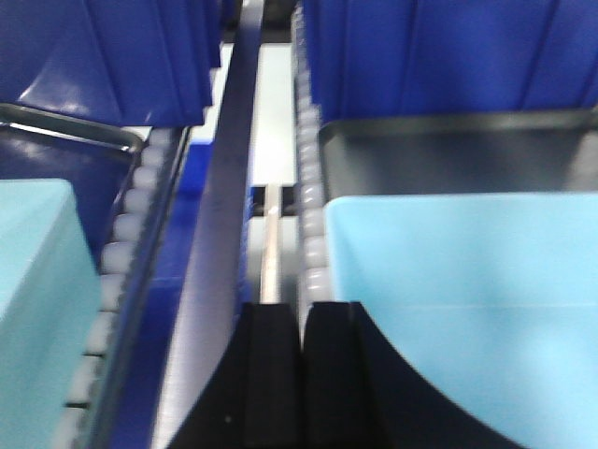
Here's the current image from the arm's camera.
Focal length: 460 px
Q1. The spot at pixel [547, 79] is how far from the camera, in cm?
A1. 48.4 centimeters.

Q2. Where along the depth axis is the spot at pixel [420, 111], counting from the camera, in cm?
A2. 50.4 centimeters.

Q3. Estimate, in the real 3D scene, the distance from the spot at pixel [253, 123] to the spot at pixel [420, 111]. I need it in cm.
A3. 18.2 centimeters.

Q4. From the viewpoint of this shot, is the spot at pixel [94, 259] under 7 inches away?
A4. No.

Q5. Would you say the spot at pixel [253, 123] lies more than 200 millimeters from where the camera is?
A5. Yes.

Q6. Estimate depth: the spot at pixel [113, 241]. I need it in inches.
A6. 15.8 inches.

